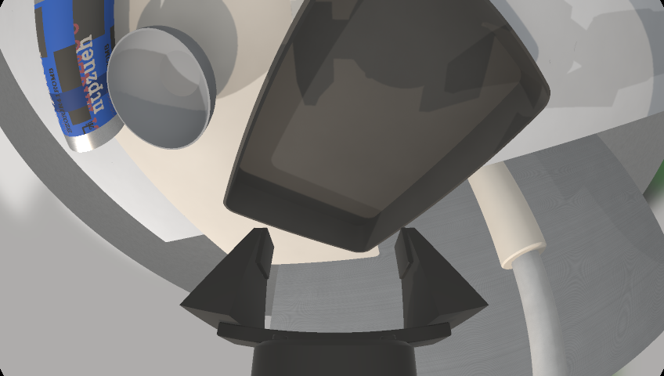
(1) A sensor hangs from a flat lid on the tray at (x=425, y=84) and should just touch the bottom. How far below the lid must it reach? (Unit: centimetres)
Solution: 3.1
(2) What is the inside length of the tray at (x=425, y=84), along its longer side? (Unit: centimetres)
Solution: 20.7
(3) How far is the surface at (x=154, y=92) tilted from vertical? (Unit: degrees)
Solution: 55
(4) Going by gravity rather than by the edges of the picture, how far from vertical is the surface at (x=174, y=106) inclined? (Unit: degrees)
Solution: 56
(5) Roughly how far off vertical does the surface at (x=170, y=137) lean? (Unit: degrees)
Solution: 16
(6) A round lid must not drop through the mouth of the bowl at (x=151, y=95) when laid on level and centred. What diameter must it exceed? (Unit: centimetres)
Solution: 8.0
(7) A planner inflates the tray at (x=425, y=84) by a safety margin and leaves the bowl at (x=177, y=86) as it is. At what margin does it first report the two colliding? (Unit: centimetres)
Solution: 2.2
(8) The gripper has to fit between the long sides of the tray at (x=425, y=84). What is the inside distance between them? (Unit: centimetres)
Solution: 13.6
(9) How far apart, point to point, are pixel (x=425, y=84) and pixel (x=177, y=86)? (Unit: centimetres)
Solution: 16.7
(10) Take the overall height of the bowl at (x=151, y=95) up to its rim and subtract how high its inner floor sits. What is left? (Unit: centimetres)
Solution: 3.2
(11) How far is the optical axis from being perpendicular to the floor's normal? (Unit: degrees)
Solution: 43
